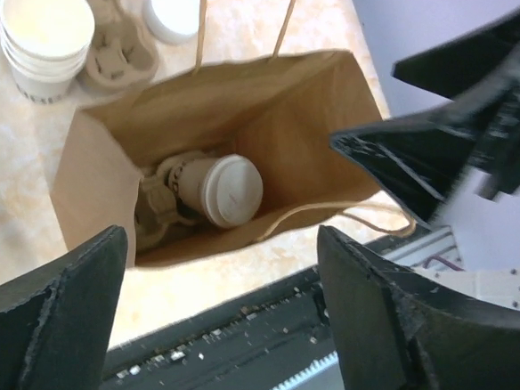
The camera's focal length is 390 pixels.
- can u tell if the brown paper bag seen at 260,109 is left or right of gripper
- Right.
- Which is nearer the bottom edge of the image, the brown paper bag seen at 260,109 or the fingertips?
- The fingertips.
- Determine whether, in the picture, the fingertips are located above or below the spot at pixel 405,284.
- Above.
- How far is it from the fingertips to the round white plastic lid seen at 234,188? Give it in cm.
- 31.4 cm.
